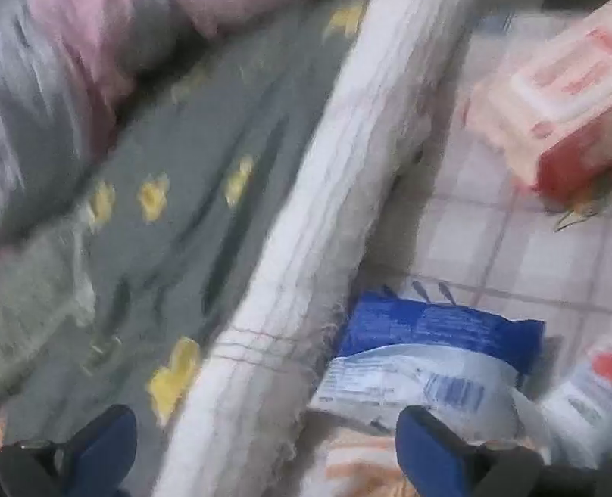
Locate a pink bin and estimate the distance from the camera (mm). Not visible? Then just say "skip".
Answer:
skip
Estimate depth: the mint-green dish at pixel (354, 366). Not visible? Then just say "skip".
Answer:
skip
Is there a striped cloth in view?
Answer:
yes
